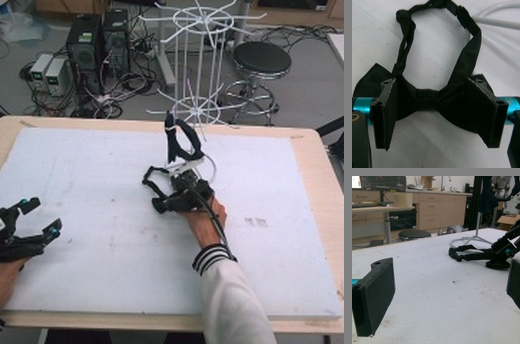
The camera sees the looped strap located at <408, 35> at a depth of 113 millimetres.
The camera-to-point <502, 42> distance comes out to 157 millimetres.
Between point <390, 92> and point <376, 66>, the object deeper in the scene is point <376, 66>.
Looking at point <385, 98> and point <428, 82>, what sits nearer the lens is point <385, 98>.
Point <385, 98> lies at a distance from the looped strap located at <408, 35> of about 62 millimetres.
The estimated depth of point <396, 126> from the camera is 108 millimetres.
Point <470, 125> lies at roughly 105 millimetres from the camera.
